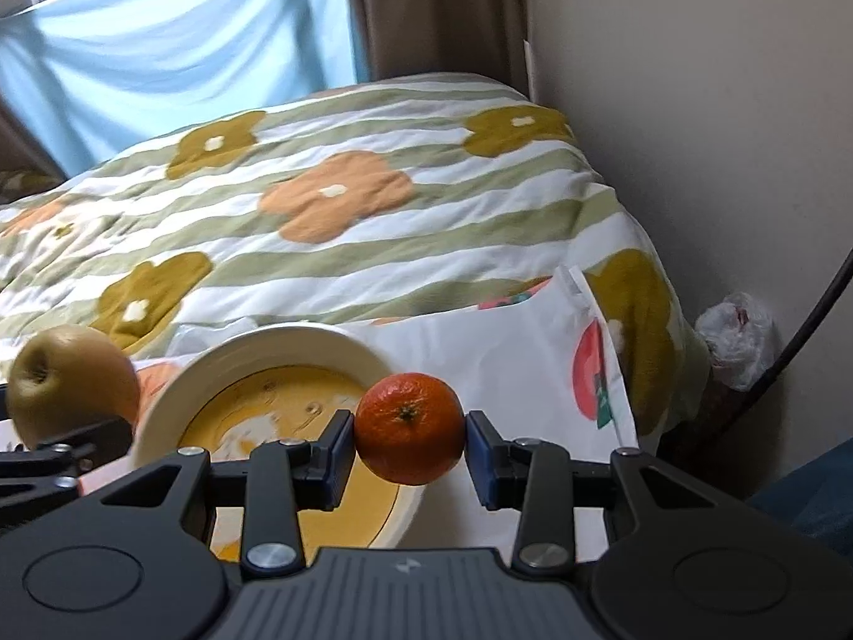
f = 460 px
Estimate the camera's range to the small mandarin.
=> ~12.3 centimeters
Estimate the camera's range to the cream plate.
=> ~32.4 centimeters
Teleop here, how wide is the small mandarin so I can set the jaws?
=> ~3.1 centimeters
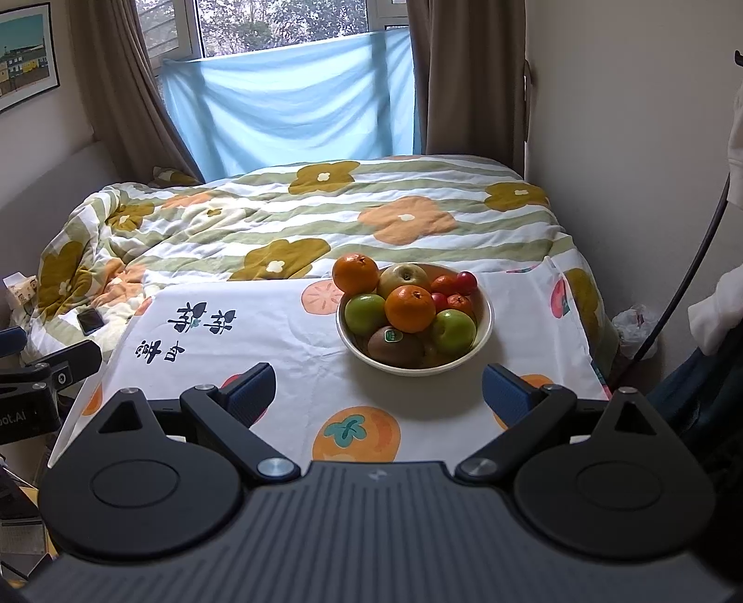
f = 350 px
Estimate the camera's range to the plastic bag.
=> ~73.3 centimeters
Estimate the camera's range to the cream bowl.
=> ~39.8 centimeters
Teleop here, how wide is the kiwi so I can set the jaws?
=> ~4.0 centimeters
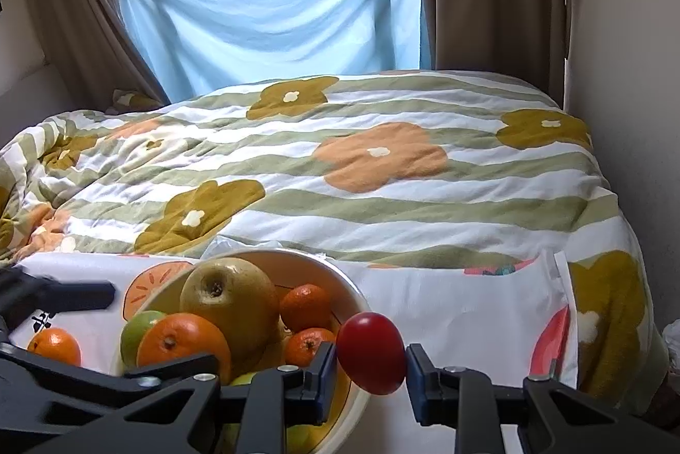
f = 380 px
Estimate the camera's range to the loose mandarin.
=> ~24.0 centimeters
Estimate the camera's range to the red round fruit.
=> ~13.1 centimeters
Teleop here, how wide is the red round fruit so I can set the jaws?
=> ~2.4 centimeters
